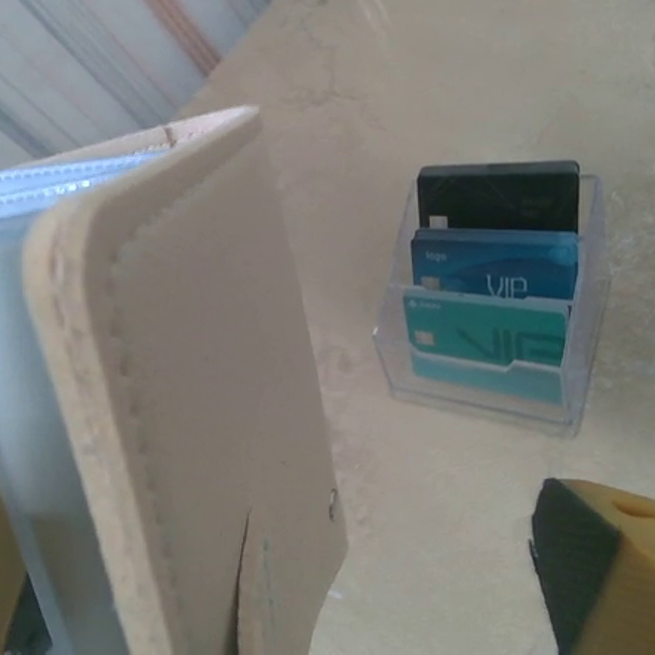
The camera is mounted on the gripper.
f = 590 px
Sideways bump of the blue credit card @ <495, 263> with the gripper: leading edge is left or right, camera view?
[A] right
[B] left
A
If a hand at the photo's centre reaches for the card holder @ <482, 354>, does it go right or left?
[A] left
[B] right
B
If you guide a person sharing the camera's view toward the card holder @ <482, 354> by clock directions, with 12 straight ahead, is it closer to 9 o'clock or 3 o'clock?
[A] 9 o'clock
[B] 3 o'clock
B
